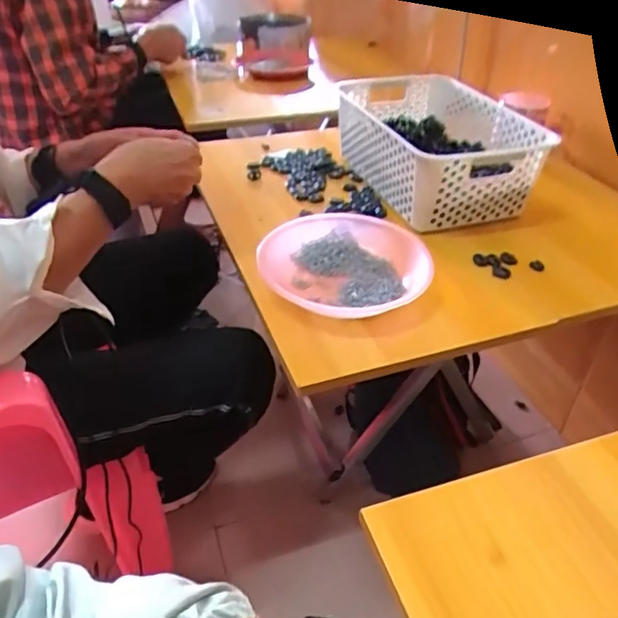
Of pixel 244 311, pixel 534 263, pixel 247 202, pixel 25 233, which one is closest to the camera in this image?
pixel 25 233

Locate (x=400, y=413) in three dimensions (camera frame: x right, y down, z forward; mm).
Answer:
(146, 167, 885)

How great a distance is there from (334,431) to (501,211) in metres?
0.621

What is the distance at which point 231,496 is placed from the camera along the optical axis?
99.0cm

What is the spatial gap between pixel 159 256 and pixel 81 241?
0.368 metres

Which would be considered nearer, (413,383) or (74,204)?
(74,204)

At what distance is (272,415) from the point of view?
1.199 metres

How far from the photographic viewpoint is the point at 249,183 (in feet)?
2.667

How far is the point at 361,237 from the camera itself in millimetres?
681

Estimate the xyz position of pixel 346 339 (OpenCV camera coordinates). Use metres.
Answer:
(0.039, 0.031, 0.564)

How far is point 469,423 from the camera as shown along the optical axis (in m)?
1.071

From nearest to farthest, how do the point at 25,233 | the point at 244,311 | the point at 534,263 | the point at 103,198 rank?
1. the point at 25,233
2. the point at 103,198
3. the point at 534,263
4. the point at 244,311

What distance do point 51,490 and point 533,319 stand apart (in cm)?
55.3

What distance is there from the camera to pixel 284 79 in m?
1.247

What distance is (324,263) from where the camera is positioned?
2.107 ft

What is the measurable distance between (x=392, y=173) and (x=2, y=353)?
496 mm

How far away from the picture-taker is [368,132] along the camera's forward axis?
75.4cm

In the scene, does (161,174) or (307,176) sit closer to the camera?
(161,174)

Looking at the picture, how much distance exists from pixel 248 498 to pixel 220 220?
517mm

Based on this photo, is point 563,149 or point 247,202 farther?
point 563,149

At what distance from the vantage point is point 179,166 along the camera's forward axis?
0.570 metres

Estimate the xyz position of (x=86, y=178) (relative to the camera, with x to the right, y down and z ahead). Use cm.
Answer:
(-21.0, -12.4, 52.3)

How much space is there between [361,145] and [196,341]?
14.21 inches
